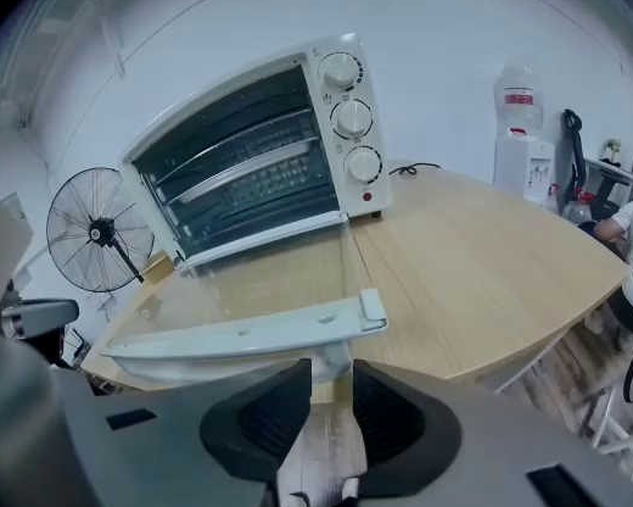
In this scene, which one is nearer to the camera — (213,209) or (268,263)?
(268,263)

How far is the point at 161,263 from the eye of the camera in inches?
15.84

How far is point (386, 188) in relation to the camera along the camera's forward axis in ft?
0.838

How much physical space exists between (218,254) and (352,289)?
247mm

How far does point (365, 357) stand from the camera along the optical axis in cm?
11.9

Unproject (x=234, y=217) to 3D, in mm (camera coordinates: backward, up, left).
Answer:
(-421, 87, 195)

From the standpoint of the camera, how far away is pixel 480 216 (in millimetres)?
227

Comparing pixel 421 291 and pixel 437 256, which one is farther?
pixel 437 256

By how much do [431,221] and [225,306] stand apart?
32.0cm

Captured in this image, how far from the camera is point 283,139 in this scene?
0.848 ft

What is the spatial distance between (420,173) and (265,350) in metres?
0.628

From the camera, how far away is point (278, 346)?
0.103 m

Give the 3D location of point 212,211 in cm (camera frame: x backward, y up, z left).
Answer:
(-44.4, 11.1, 26.8)

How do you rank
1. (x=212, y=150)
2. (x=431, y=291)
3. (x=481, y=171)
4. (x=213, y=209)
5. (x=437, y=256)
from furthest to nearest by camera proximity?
1. (x=481, y=171)
2. (x=213, y=209)
3. (x=212, y=150)
4. (x=437, y=256)
5. (x=431, y=291)

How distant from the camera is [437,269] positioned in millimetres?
169

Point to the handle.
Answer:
[203, 369]

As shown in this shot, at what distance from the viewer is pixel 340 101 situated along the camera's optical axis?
0.198 m

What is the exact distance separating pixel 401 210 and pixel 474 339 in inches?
10.26
